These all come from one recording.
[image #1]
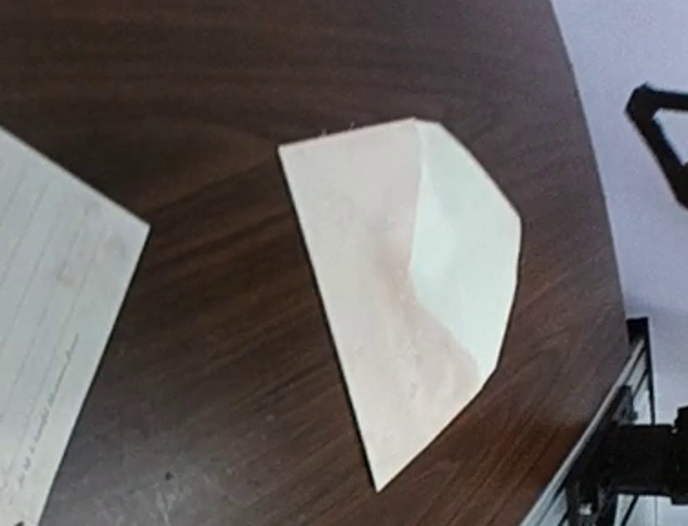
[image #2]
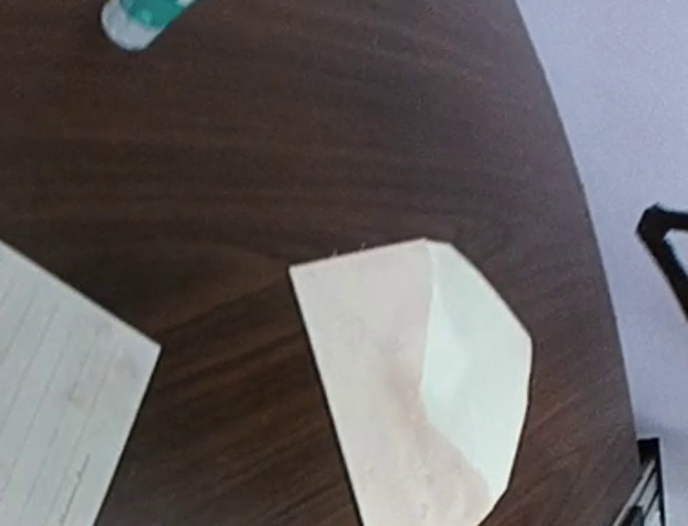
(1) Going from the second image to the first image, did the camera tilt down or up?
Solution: down
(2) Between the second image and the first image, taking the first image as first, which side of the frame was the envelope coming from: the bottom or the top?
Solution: the top
